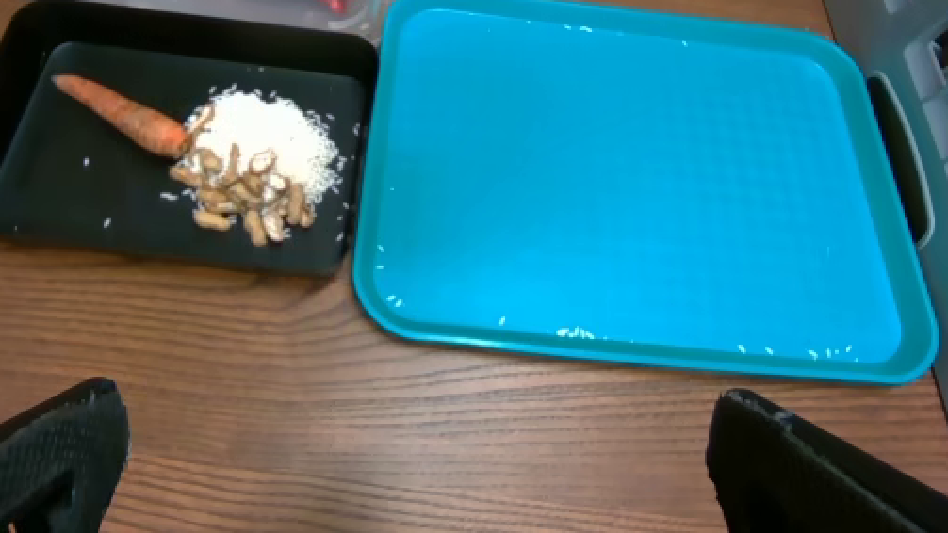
Do I correct left or right to get aligned with the black tray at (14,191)? left
To get my fingers lined up with the thin orange carrot stick, which way and how far do I move sideways (m)? Round it. Digits only. Use signs: + is right. -0.19
How deep is the black tray relative to the fingertips, in the gripper's pointing direction (m)? Round it. Digits only. 0.31
